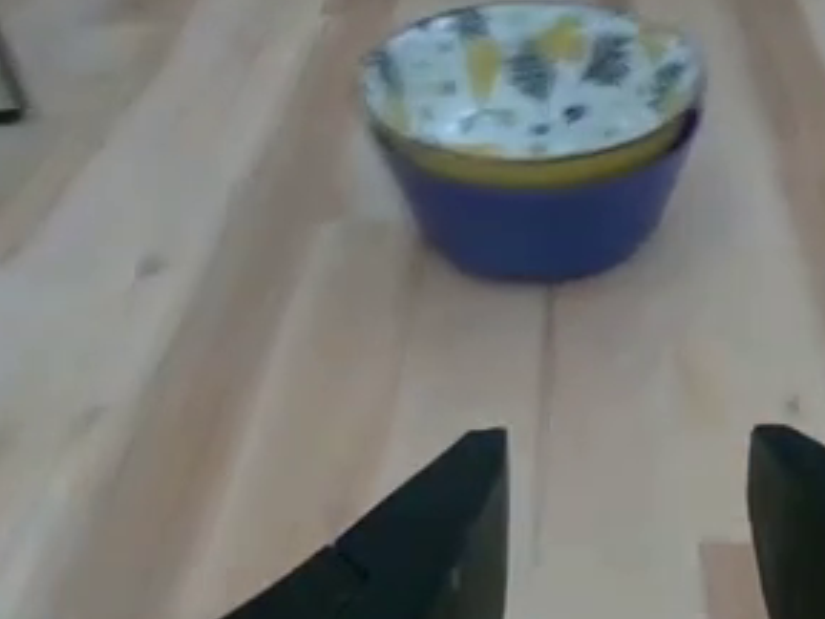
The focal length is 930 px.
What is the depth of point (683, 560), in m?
0.242
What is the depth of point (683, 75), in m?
0.333
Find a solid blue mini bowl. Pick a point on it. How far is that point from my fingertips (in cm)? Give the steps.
Where the fingertips would meet: at (640, 476), depth ≈ 11.0 cm
Solid blue mini bowl: at (519, 233), depth ≈ 30.5 cm
Forward = object depth − fingertip depth = 30.5 − 11.0 = 19.5 cm
Right of the fingertips ≈ -2.1 cm
Down from the fingertips ≈ -4.5 cm
Total distance = √(forward² + right² + down²) = √(19.5² + (-2.1)² + (-4.5)²) = 20.1 cm
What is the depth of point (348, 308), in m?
0.322
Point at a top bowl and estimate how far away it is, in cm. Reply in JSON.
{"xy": [525, 93], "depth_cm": 37.7}
